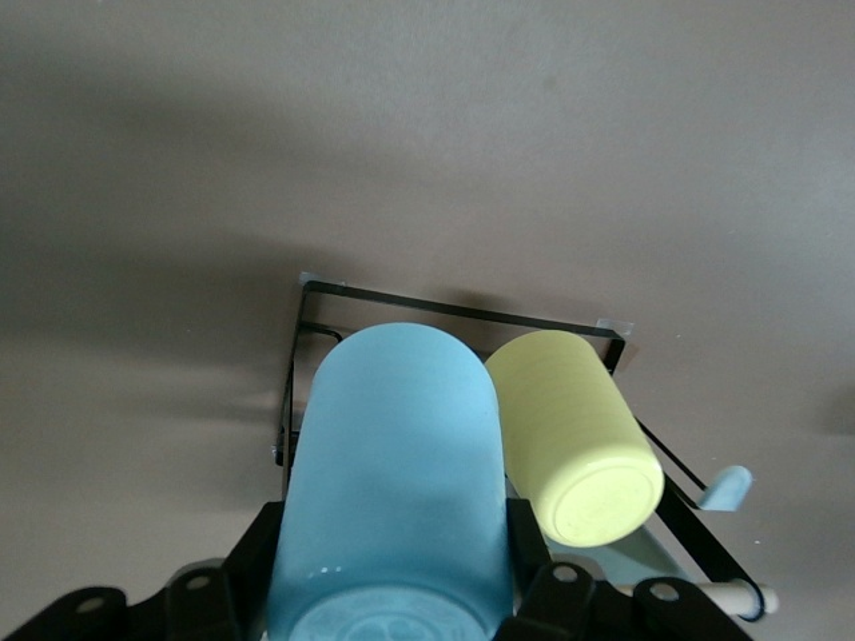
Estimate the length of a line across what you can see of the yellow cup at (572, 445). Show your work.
Physical size ≈ 10.9 cm
Edges: (510, 340), (626, 536)
Apparent size = sqrt((626 - 510)^2 + (536 - 340)^2) = 228 px
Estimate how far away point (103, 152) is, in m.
0.261
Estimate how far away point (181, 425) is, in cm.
33.9
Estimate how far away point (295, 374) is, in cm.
33.8
